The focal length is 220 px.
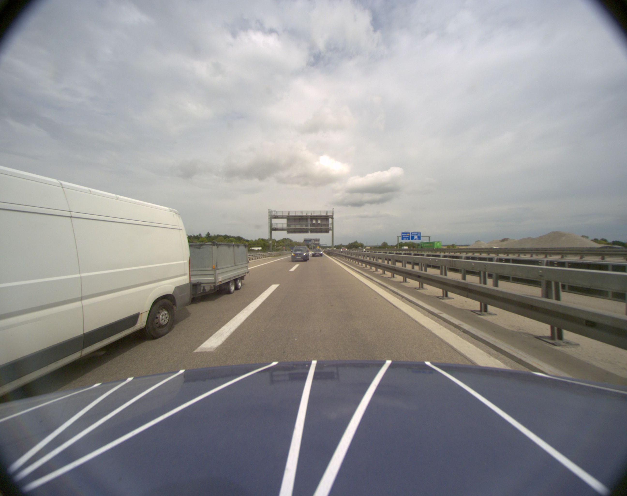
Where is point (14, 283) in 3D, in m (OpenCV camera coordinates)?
(-2.81, 0.31, 2.06)

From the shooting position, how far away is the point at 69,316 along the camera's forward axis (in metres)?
2.49

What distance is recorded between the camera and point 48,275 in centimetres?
233

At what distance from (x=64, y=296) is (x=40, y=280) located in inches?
11.3

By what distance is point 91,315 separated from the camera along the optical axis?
2.74m

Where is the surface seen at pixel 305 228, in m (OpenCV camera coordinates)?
(-2.13, -5.27, 51.98)

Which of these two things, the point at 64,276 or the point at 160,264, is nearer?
the point at 64,276

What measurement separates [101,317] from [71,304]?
42 cm

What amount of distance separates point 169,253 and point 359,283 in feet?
25.2

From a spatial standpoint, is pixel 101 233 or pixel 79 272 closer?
pixel 79 272

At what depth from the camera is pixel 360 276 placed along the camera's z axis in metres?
12.3

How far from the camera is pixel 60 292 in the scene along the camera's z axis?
2419 millimetres

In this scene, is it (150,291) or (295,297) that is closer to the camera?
(150,291)

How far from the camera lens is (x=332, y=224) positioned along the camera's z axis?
52.2m

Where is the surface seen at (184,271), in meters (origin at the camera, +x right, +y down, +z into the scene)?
(-2.76, 0.45, 4.66)

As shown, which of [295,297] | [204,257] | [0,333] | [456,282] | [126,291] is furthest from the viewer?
[456,282]

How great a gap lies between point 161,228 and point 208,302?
3638mm

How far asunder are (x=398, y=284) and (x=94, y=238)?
8857 millimetres

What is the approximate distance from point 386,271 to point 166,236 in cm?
794

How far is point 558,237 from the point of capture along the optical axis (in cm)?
7758

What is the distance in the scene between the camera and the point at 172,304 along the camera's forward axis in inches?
173

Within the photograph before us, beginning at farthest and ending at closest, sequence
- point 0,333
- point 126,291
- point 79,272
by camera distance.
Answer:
1. point 126,291
2. point 79,272
3. point 0,333

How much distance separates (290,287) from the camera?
9.44 metres
